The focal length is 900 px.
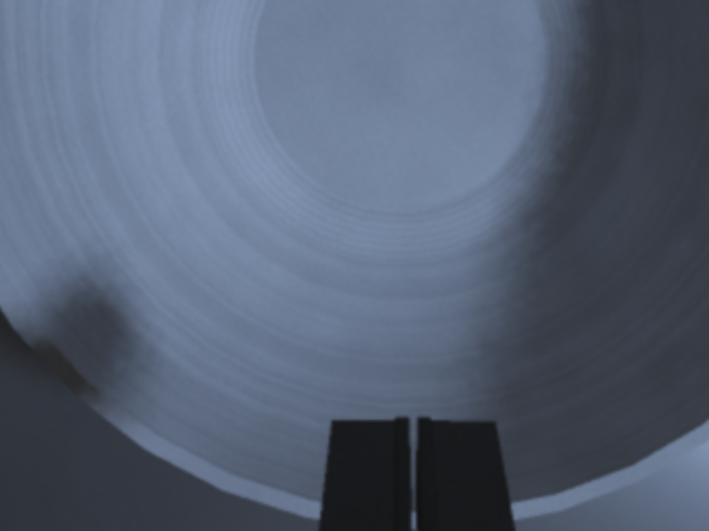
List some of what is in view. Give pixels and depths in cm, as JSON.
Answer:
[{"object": "bowl", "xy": [421, 123], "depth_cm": 20.6}]

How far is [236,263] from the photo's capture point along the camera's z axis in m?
0.195

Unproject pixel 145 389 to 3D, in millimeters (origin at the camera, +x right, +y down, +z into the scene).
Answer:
(-36, 22, 158)

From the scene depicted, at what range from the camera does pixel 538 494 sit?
0.510 feet

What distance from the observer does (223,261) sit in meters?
0.193

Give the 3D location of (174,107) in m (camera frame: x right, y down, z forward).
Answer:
(-0.039, -0.035, 0.195)

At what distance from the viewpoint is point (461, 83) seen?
0.205 m

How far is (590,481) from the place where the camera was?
0.155m

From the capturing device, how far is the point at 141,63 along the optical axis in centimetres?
18.9

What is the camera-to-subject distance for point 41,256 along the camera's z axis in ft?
0.520

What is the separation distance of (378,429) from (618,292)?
0.103 metres

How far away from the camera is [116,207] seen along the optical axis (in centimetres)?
18.0
